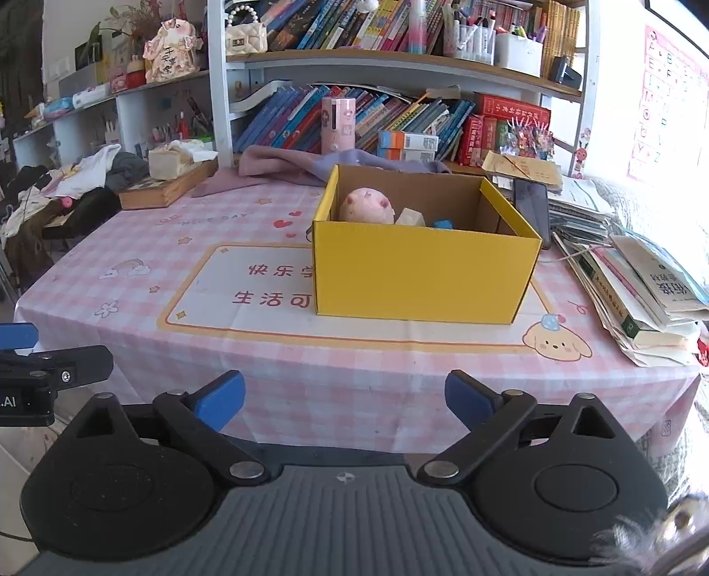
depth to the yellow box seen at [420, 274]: 33.7 cm
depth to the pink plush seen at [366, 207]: 41.0 cm
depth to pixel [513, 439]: 6.7 cm
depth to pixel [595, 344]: 34.2 cm
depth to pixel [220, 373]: 35.1 cm
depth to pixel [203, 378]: 36.4 cm
